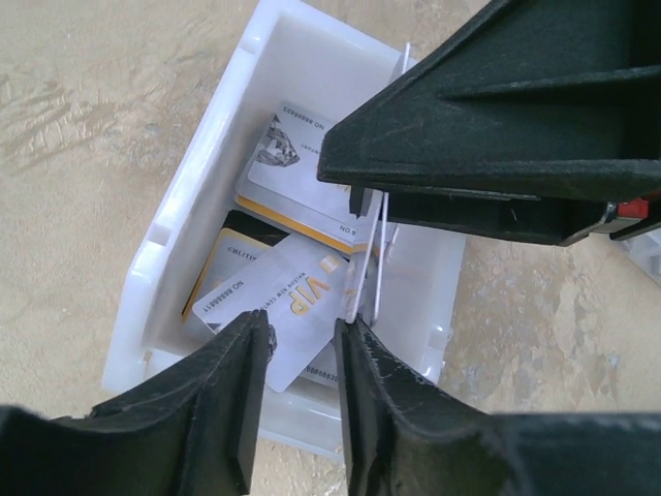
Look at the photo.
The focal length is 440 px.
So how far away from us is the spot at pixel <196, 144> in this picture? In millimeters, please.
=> approximately 166 millimeters
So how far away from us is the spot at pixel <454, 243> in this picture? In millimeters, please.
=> approximately 189 millimeters
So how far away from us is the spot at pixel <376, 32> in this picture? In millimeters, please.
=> approximately 311 millimeters
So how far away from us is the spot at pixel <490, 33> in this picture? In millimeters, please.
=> approximately 117 millimeters
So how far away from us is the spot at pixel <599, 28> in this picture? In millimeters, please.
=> approximately 110 millimeters
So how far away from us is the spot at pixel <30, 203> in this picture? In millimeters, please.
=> approximately 216 millimeters
